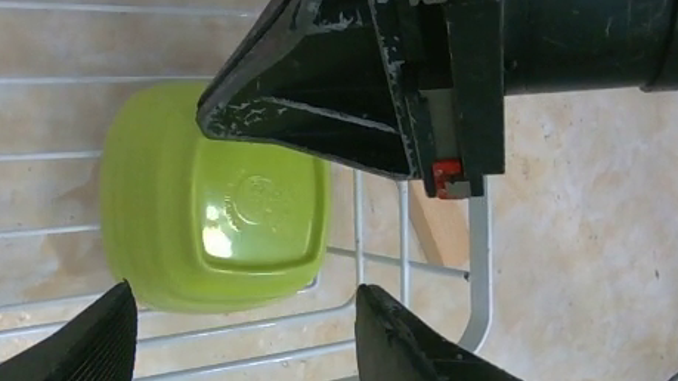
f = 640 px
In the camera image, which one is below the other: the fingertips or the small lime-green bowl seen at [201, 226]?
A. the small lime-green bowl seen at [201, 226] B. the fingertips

B.

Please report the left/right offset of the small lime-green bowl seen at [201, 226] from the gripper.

Left by 0.017 meters

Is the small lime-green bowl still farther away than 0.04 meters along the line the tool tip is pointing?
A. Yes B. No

A.

